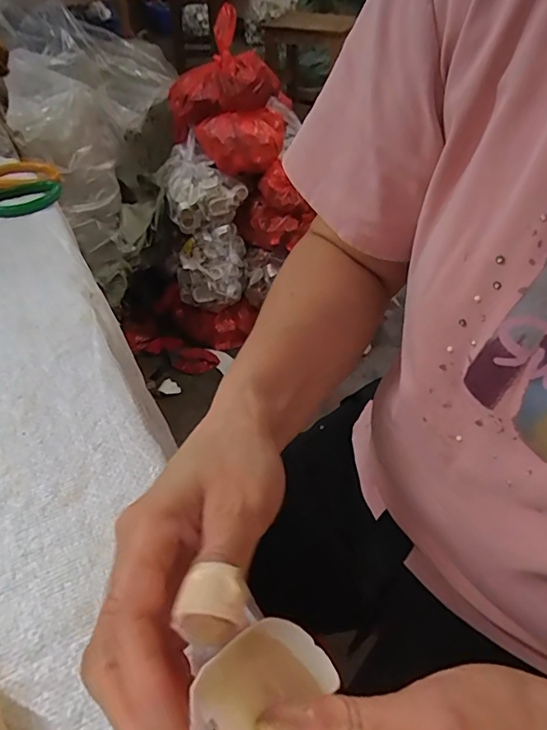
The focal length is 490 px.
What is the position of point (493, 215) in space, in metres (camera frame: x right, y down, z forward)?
(0.097, -0.066, 0.217)

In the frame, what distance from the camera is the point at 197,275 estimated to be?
1.251 m

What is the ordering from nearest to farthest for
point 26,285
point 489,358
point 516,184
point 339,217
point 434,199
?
1. point 516,184
2. point 489,358
3. point 434,199
4. point 339,217
5. point 26,285

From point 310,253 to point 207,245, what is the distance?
0.979 m

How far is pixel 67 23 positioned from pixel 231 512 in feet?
5.026

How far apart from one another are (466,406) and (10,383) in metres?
0.304

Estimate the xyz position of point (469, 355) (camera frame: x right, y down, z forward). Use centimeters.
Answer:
(9.6, -0.5, 24.0)

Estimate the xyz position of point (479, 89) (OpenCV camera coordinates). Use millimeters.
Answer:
(89, -119, 212)

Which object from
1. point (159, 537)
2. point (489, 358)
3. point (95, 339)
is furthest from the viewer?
point (95, 339)

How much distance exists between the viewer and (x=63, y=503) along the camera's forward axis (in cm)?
28.9

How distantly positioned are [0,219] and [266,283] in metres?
0.841

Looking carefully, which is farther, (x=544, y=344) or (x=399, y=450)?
(x=399, y=450)

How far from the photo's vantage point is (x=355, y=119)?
274 millimetres

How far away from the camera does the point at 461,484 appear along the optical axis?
0.870 feet

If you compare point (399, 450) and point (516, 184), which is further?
point (399, 450)

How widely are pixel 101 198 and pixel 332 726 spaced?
119.1 cm

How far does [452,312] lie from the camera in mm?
241

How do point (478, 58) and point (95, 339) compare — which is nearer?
point (478, 58)

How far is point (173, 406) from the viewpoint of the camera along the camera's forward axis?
127.0 cm

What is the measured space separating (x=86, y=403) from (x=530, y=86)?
305 mm

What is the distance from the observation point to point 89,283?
436mm

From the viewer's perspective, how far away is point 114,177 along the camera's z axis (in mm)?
1163

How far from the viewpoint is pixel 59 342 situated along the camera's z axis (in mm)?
376
